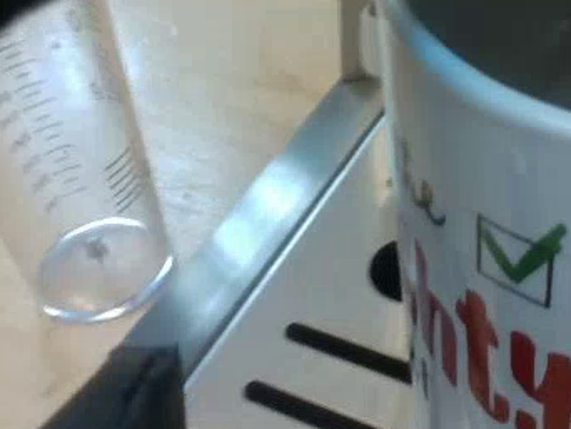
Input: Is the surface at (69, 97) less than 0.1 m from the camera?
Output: No
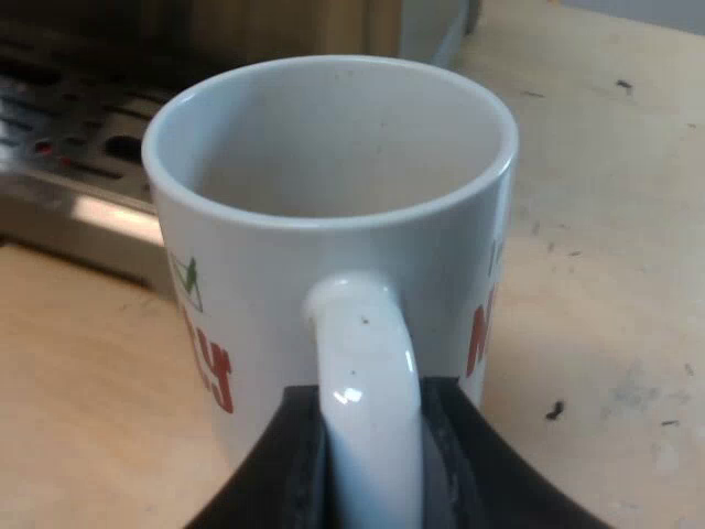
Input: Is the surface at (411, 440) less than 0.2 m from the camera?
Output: Yes
